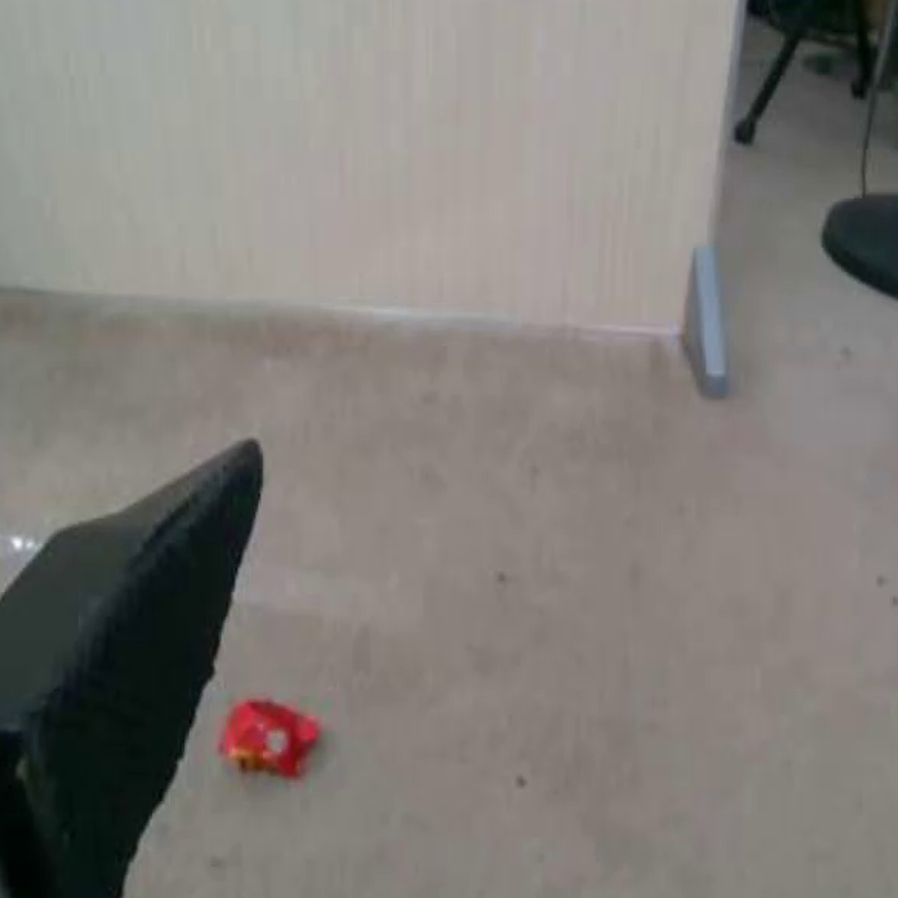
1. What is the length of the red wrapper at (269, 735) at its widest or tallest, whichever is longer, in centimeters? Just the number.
7
